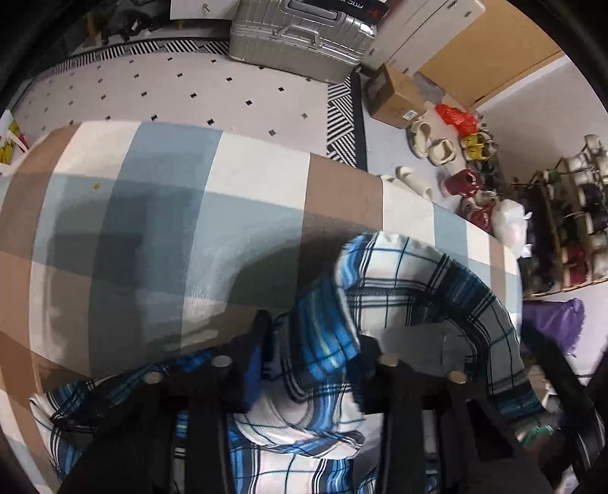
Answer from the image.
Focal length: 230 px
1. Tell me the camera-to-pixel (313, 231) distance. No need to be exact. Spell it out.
fourteen centimetres
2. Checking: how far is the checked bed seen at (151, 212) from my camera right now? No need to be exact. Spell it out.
ten centimetres
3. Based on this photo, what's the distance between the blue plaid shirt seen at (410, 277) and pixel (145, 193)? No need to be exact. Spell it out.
sixteen centimetres
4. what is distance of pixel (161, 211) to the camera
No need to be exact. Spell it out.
eleven centimetres
